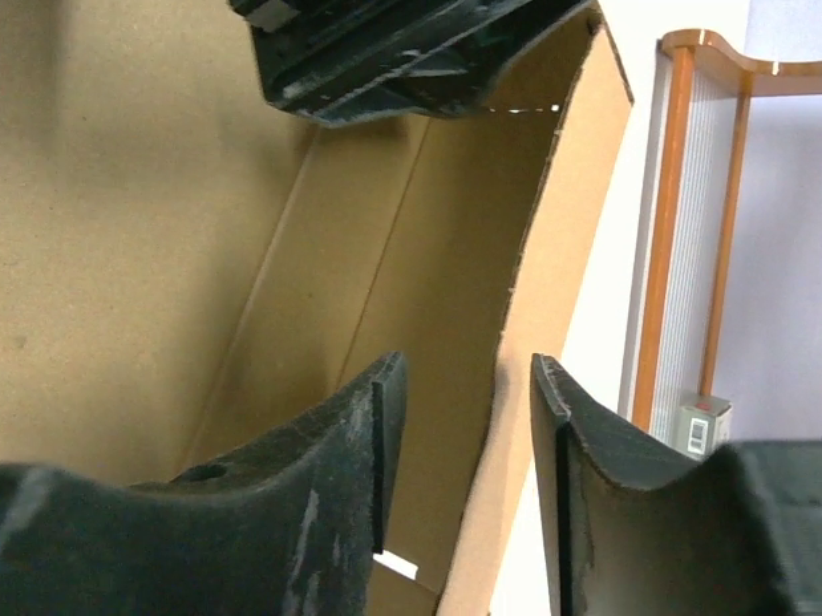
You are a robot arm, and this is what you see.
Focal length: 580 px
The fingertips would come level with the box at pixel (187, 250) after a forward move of 43 mm.
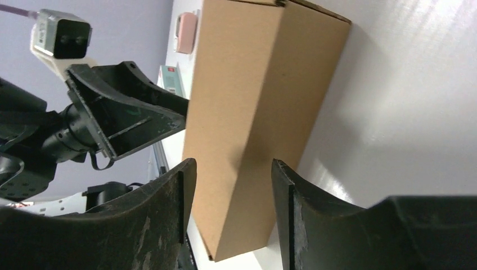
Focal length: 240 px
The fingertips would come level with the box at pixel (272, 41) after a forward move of 30 mm.
